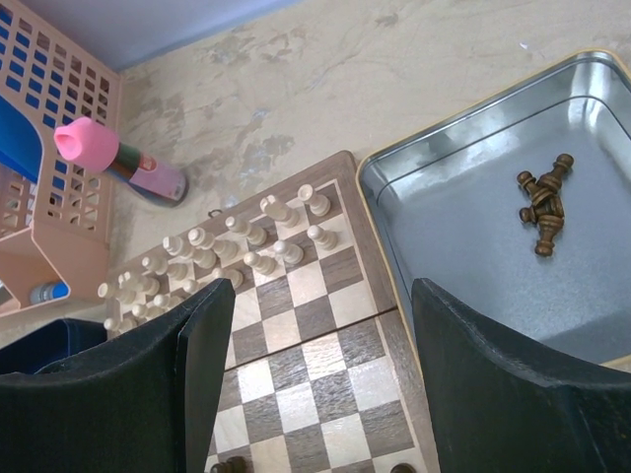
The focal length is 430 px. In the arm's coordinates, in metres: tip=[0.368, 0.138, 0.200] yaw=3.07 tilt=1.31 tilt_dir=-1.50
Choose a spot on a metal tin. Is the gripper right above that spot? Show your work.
Metal tin: at (630, 291)
Spot straight below the gripper: (440, 351)
Error right in the image ~ 0.120 m
Error up in the image ~ 0.030 m
Image right, in the arm's axes = (cos(yaw), sin(yaw)) = (cos(3.07), sin(3.07)) = (-0.997, 0.072)
Image up, in the arm's axes = (-sin(yaw), cos(yaw)) = (-0.072, -0.997)
Move = error right * image right + error up * image up = 0.120 * (-0.997, 0.072) + 0.030 * (-0.072, -0.997) = (-0.122, -0.021) m
Target = tip + move = (0.368, 0.138) + (-0.122, -0.021) = (0.246, 0.117) m
Distance to move = sqrt((-0.122)**2 + (-0.021)**2) = 0.124 m
Lined up (within 0.02 m)? 0.124 >= 0.02, so no
